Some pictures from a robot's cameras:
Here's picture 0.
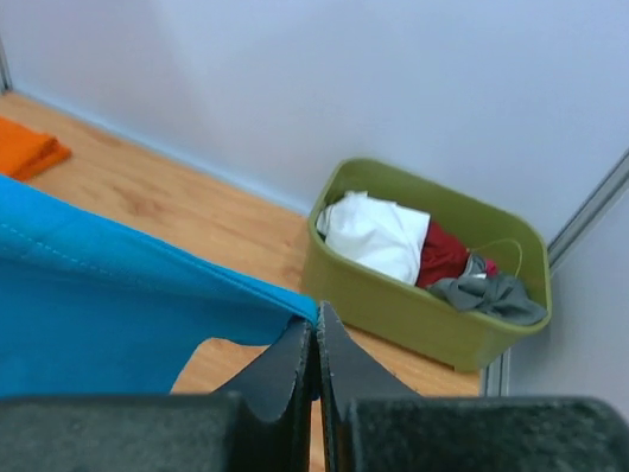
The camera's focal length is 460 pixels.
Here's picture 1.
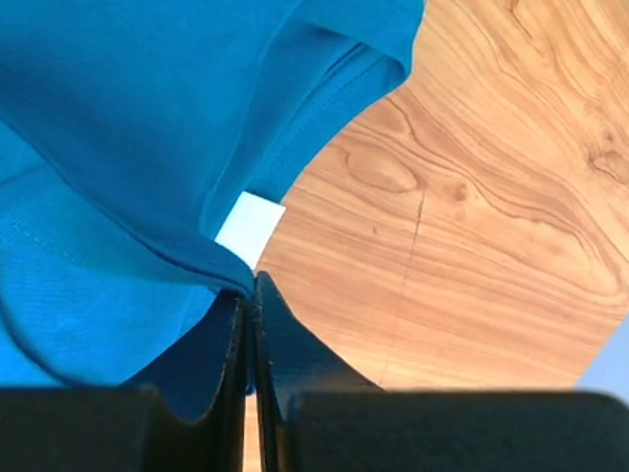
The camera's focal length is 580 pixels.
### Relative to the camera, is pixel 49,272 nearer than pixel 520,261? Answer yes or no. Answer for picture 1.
Yes.

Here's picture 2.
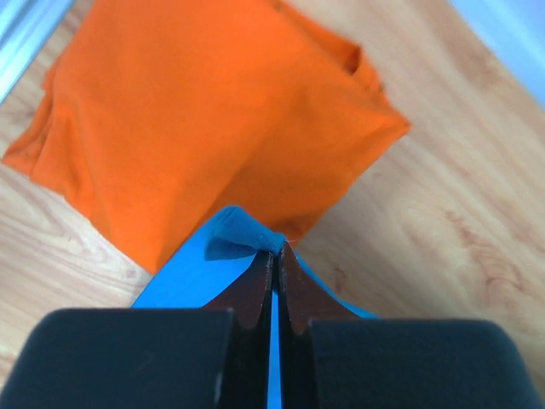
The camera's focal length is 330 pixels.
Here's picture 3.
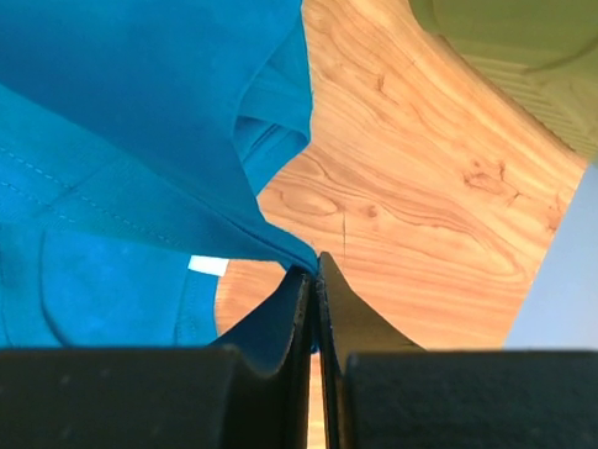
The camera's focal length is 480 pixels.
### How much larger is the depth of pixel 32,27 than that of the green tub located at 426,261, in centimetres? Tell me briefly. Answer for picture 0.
It's 16.6 cm farther away.

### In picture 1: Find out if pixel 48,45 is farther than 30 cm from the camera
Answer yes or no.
No.

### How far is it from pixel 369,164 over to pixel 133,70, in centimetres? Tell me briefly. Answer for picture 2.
They're about 16.7 cm apart.

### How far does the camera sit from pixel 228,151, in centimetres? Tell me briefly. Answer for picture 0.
The depth is 94.5 cm.

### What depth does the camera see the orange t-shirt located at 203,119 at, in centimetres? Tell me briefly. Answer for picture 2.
About 22.4 cm from the camera.

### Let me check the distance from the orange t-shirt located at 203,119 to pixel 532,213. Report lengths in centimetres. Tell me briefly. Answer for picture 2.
Just about 32.2 cm.

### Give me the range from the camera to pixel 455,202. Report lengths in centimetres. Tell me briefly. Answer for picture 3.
36.2 cm or so.

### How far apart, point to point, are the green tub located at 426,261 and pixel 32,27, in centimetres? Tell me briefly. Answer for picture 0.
That's roughly 89.2 cm.

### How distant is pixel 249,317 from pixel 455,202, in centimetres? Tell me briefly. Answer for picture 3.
approx 29.9 cm

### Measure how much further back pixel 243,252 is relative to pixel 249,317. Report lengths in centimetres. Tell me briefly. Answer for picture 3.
6.2 cm behind.

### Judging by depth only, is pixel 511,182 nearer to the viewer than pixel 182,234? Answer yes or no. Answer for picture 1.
No.

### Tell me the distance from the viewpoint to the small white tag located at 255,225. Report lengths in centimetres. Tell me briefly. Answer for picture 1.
19.8 cm, roughly.

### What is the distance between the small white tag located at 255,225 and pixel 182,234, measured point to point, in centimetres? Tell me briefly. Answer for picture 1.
Around 4.1 cm.

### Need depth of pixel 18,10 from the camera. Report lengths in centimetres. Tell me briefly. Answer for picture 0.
Depth: 90.8 cm.

